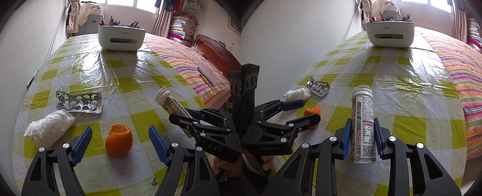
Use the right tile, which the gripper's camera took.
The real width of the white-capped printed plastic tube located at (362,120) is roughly one inch.
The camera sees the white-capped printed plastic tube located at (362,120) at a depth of four inches.
